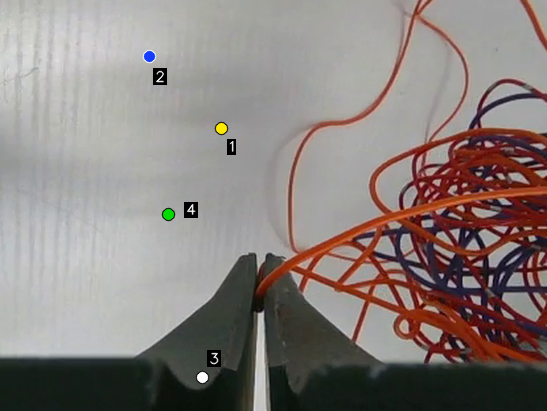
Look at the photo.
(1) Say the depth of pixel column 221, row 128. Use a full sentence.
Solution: Pixel column 221, row 128 lies at roughly 8.4 inches from the camera.
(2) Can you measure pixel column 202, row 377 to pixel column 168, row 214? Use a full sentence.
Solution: A straight line from pixel column 202, row 377 to pixel column 168, row 214 would be 6.0 inches long.
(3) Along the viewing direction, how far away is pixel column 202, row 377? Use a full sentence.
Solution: Seen from the camera, pixel column 202, row 377 lies at a depth of 2.5 inches.
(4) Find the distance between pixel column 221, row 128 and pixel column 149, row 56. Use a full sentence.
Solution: The Euclidean distance from pixel column 221, row 128 to pixel column 149, row 56 measures 1.7 inches.
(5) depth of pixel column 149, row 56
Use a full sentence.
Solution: The scene depth at pixel column 149, row 56 is 7.3 inches.
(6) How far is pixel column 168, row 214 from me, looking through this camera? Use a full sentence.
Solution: Seen from the camera, pixel column 168, row 214 lies at a depth of 8.3 inches.
